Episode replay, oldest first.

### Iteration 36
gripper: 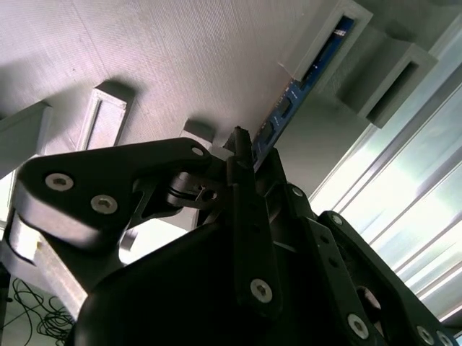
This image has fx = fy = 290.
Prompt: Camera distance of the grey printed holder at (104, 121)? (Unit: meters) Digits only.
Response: 0.147

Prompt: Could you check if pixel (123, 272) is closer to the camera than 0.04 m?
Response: No

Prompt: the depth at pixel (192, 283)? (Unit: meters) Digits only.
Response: 0.068


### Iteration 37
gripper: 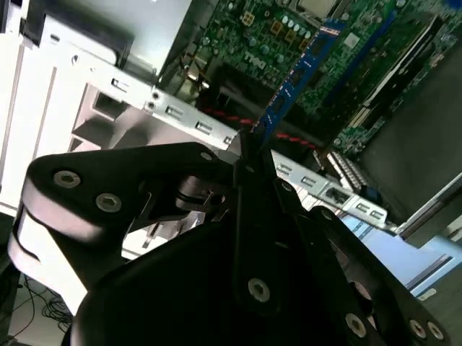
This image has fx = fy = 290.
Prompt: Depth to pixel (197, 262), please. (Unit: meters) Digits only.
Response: 0.074

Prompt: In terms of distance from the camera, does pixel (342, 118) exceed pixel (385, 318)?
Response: Yes

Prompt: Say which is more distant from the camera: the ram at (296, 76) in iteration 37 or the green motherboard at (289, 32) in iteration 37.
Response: green motherboard

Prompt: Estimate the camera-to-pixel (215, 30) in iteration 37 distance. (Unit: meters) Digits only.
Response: 0.305


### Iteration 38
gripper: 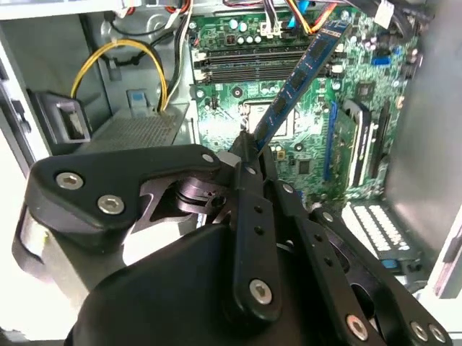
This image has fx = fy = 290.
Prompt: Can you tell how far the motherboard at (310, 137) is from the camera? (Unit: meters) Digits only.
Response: 0.360

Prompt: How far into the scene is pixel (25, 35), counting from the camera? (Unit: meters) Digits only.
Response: 0.193

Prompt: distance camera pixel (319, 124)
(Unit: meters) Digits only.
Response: 0.350

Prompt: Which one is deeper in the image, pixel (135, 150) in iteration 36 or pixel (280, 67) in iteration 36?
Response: pixel (280, 67) in iteration 36

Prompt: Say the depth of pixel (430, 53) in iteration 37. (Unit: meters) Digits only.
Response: 0.308

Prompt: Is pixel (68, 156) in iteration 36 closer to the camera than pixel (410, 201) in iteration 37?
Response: Yes

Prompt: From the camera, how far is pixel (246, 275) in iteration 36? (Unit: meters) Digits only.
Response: 0.068

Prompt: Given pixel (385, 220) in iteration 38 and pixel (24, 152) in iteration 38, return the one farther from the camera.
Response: pixel (385, 220) in iteration 38

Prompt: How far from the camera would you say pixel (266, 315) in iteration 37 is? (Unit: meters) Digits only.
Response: 0.061

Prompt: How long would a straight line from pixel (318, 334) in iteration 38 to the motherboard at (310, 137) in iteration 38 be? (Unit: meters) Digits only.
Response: 0.312

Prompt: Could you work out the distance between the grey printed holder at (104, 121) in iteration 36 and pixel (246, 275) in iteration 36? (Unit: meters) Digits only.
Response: 0.117

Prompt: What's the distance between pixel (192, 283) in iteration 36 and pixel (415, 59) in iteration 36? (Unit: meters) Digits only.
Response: 0.124

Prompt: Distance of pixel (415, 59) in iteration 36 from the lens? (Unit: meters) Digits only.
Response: 0.118

